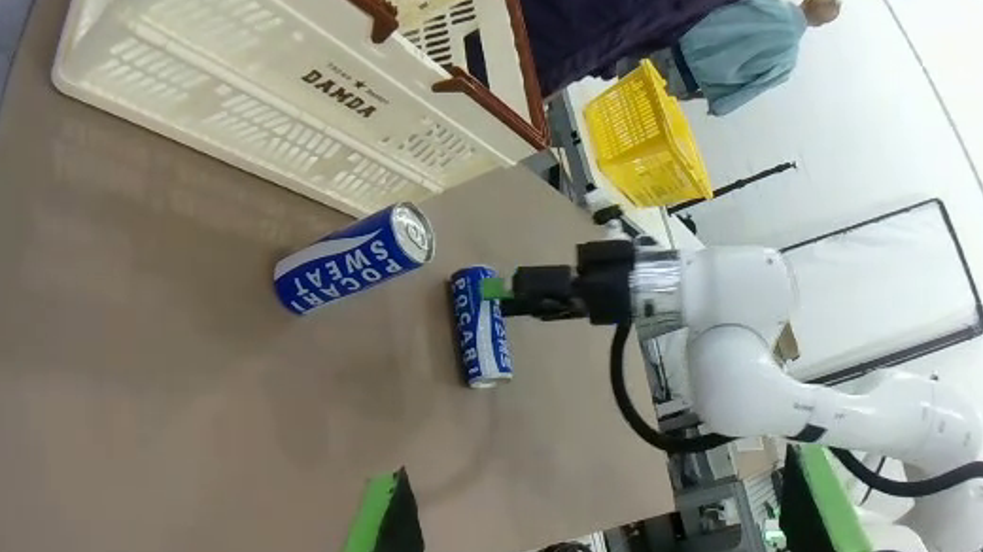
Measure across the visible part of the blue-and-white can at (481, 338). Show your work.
Physical size ≈ 14.0 cm
Opposite edges: (470, 266), (489, 386)
Size in pixels = √((489 - 470)² + (386 - 266)²) = 121 px
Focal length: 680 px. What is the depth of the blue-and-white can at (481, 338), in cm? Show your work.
Distance = focal length × physical size / size in pixels = 680 × 14.0 / 121 = 78.7 cm
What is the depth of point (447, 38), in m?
0.70
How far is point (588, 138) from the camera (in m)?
1.62
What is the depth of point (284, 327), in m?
0.53
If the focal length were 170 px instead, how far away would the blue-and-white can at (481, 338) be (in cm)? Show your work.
Distance = focal length × physical size / size in pixels = 170 × 14.0 / 121 = 19.7 cm
